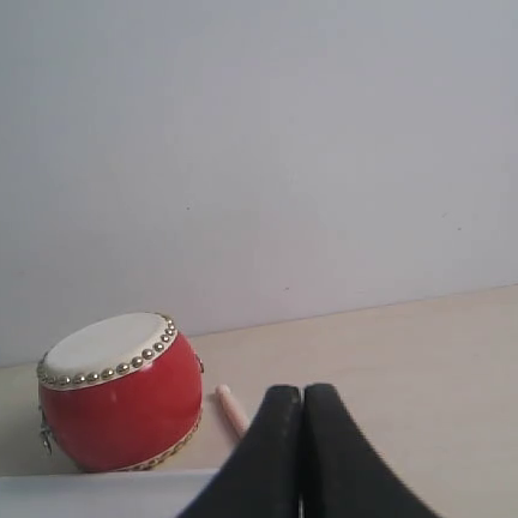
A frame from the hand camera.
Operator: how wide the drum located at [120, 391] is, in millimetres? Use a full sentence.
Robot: The true width of the drum located at [120, 391] is 142 mm.
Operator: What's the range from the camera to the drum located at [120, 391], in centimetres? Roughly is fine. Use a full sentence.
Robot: The drum located at [120, 391] has a depth from the camera of 49 cm.
